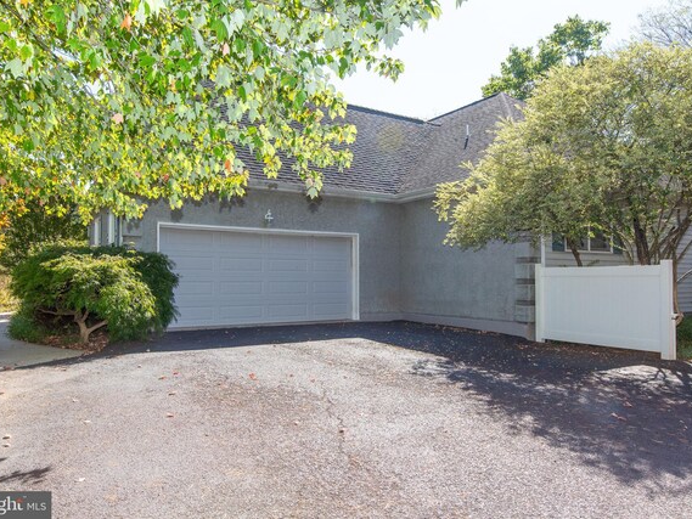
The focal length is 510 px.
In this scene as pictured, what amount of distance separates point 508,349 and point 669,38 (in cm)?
2012

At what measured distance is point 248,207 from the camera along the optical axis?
1210cm

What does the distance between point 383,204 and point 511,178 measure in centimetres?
550

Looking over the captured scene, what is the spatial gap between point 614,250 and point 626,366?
5.84 m

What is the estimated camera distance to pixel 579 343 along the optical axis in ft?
30.7

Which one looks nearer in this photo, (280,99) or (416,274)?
(280,99)

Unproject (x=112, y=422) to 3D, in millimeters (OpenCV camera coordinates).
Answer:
(-2207, 1542, 4867)

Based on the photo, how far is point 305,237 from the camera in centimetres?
1314

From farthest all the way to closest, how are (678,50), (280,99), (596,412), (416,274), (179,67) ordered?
1. (416,274)
2. (678,50)
3. (596,412)
4. (280,99)
5. (179,67)

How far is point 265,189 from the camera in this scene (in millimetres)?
11932

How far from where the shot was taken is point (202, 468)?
3.78 metres

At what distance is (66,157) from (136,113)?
104 inches

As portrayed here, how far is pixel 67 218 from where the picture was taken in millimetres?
20546

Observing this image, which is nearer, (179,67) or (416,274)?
(179,67)

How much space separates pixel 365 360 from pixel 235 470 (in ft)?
14.7

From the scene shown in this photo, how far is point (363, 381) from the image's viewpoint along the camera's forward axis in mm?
6626

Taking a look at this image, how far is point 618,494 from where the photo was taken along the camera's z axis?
11.0 ft

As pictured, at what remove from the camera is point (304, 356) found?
836 cm

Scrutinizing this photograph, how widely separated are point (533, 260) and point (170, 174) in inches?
297

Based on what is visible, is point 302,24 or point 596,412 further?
point 596,412

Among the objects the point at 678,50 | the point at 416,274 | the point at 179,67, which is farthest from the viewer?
the point at 416,274

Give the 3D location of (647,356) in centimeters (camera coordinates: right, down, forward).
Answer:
(495, 159, 825)

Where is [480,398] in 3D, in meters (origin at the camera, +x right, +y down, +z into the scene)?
(1.55, 1.59, 5.81)
